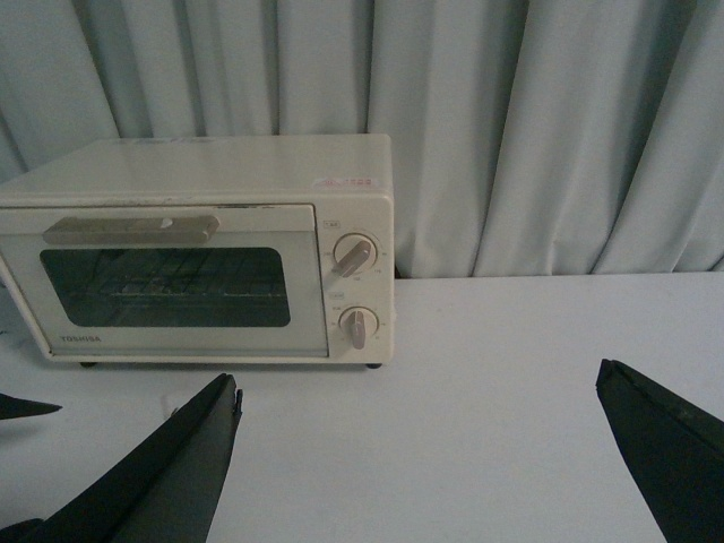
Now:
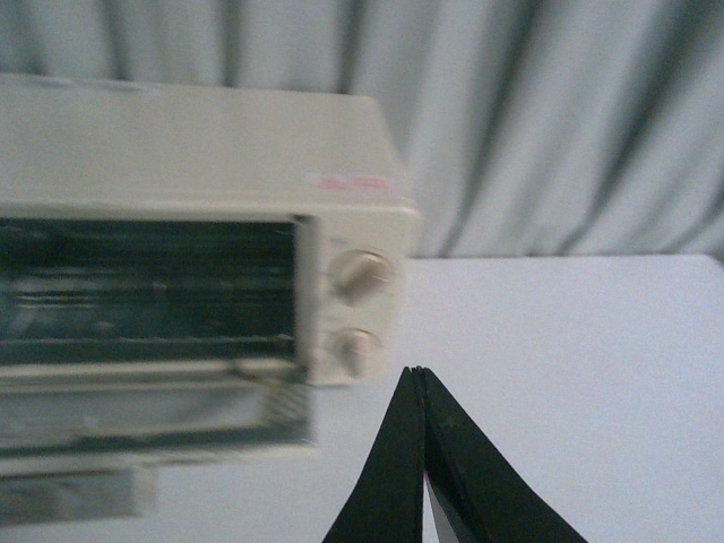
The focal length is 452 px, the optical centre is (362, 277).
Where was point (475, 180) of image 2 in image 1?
[488, 201]
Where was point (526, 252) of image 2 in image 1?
[552, 271]
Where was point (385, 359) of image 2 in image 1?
[387, 335]
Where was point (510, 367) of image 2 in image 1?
[520, 362]
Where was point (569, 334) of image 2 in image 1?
[587, 338]
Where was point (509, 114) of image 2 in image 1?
[506, 140]
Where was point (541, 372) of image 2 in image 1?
[551, 367]
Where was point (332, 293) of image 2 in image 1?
[333, 270]
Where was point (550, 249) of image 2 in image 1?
[577, 267]
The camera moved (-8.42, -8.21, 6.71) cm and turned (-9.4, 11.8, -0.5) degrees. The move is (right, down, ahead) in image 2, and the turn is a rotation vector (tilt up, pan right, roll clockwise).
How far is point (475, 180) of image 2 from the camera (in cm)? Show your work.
Same point in image 1: (488, 201)
Lens distortion: small
Without the rotation = (488, 201) rotated by (9.4, -11.8, 0.5) degrees = (396, 127)
Shift in x = 396 - 475 = -79 px
Pixels from centre = 396 - 362 = 34 px
Depth = (focal length × move right - pixels from centre × move ahead) / shift = (452 × (-8.42) - 34 × 6.71) / (-79) = (-3805.84 - 228.14) / (-79) = -4033.98 / (-79) = 51.1 cm
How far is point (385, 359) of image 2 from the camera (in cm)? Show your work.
Same point in image 1: (387, 335)
Lens distortion: small
Without the rotation = (387, 335) rotated by (9.4, -11.8, 0.5) degrees = (293, 260)
Shift in y = 260 - 359 = -99 px
Pixels from centre = 260 - 277 = -17 px
Depth = (focal length × move down - pixels from centre × move ahead) / shift = (452 × (-8.21) - (-17) × 6.71) / (-99) = (-3710.92 - (-114.07)) / (-99) = -3596.85 / (-99) = 36.3 cm
